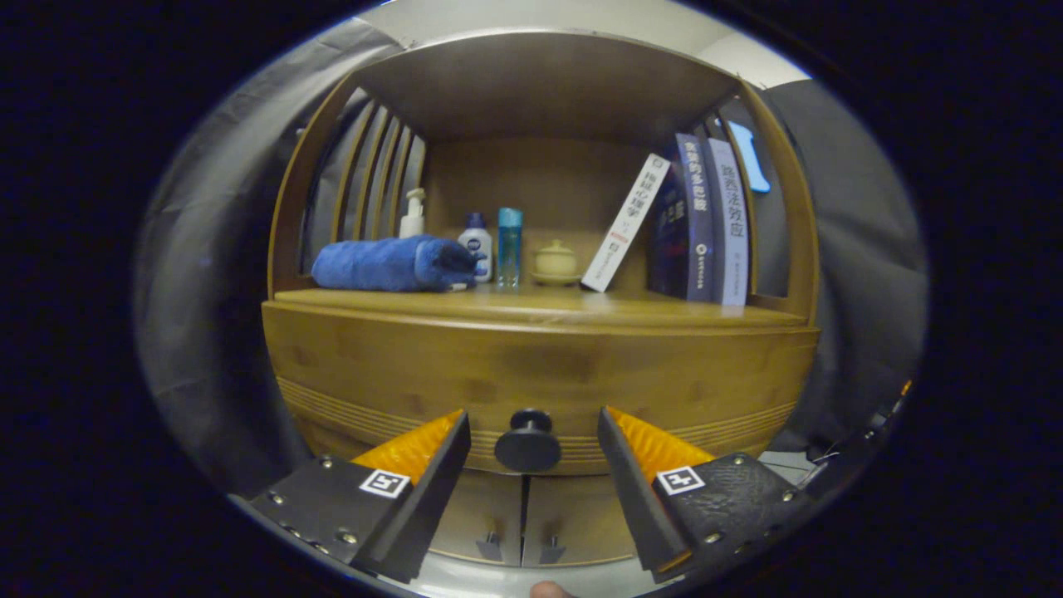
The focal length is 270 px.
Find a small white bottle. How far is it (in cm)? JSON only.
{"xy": [477, 242], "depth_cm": 45.5}
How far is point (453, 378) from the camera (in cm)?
16.1
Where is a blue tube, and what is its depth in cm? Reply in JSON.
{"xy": [509, 247], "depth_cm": 44.8}
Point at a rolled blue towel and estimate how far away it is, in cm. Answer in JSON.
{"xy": [394, 264], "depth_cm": 23.0}
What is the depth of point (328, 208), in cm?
52.4
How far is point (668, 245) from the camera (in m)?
0.371
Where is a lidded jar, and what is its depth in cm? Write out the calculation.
Position in the image: (555, 262)
Endpoints: (535, 262), (578, 262)
Size in pixels = 578 − 535 = 43 px
True size ≈ 7.1 cm
Distance from the camera = focal length × true size ÷ size in pixels = 270 × 7.1 ÷ 43 = 44.6 cm
